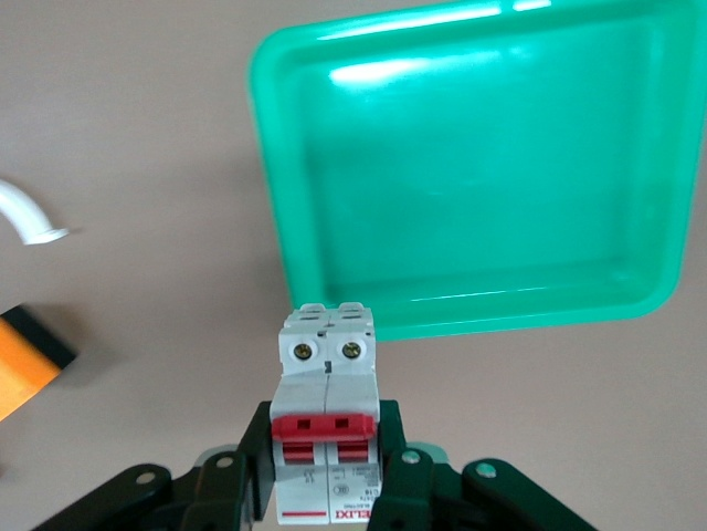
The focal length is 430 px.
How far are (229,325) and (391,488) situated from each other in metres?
0.35

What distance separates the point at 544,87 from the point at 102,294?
443mm

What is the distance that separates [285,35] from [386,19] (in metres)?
0.07

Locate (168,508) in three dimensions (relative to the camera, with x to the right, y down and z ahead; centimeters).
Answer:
(-4.6, 5.9, 10.4)

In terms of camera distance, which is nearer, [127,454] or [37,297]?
[37,297]

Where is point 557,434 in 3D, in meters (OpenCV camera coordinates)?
(0.219, 0.182, 0.462)

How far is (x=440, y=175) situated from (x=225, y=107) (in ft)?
0.61

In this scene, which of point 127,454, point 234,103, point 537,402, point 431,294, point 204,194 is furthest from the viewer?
point 127,454

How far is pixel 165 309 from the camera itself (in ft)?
1.39

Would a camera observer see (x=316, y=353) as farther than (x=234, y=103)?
No

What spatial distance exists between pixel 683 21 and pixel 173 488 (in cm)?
40.7

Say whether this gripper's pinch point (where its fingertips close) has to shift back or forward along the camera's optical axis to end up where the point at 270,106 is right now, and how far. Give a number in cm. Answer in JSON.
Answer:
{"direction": "forward", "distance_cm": 16.0}

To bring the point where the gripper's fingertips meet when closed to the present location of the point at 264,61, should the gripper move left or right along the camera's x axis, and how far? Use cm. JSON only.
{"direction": "left", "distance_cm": 5.7}

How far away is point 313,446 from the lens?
0.14 m

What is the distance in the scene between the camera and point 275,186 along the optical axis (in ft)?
1.14

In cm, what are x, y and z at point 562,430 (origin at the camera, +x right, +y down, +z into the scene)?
(22.4, 17.7, 46.0)

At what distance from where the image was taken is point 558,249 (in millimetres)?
384

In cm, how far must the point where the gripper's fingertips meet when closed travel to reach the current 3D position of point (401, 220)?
24.5

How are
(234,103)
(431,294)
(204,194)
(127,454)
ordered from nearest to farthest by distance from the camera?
1. (234,103)
2. (204,194)
3. (431,294)
4. (127,454)

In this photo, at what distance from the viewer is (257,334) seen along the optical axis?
0.43 meters

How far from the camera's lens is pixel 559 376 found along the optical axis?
0.43 meters

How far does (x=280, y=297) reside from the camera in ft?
1.36

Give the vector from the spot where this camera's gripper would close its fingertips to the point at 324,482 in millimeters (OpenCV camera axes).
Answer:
(0, 11, -25)

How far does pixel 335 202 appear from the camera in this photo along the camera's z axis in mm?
378

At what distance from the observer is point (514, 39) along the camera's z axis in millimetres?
323

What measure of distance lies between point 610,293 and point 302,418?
1.141 ft

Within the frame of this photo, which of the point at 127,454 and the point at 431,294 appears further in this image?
the point at 127,454
